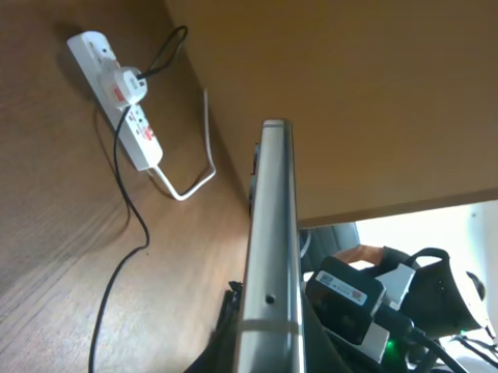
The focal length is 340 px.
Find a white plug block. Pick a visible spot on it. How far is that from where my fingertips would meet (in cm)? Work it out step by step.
Where the fingertips would meet: pixel (275, 306), depth: about 9.5 cm
White plug block: pixel (89, 47), depth: about 45.4 cm
Forward = object depth - fingertip depth = 45.4 - 9.5 = 35.9 cm
Right of the fingertips: about -25.6 cm
Down from the fingertips: about -22.4 cm
Total distance = sqrt(forward^2 + right^2 + down^2) = sqrt(35.9^2 + (-25.6)^2 + (-22.4)^2) = 49.5 cm
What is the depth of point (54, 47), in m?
0.424
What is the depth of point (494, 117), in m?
0.797
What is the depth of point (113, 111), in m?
0.488
